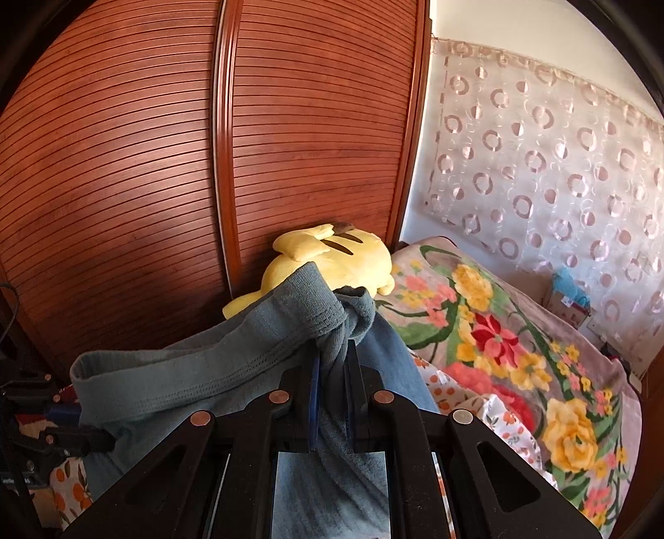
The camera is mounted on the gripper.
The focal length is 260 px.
Prompt: Along the viewing direction, how far away is the floral blanket @ (519, 353)?
[a] 649 millimeters
[b] 1054 millimeters
Response: a

Prompt: depth from camera for the slatted wooden wardrobe @ (166, 166)
[a] 116 millimeters
[b] 184 millimeters
[c] 464 millimeters
[d] 292 millimeters
Response: c

Prompt: Straight-line distance, the slatted wooden wardrobe @ (166, 166) to the waistband @ (199, 365)?
[a] 988 millimeters
[b] 541 millimeters
[c] 296 millimeters
Response: b

Prompt: Could you check which is nearer to the camera, the spot at (268, 74) or the waistband @ (199, 365)?
[a] the spot at (268, 74)
[b] the waistband @ (199, 365)
Response: b

Prompt: distance camera the spot at (135, 256)
[a] 1934 millimeters
[b] 514 millimeters
[c] 799 millimeters
[d] 1243 millimeters
Response: b

Prompt: Depth reading at the spot at (306, 187)?
[a] 1273 millimeters
[b] 418 millimeters
[c] 2221 millimeters
[d] 729 millimeters
Response: d

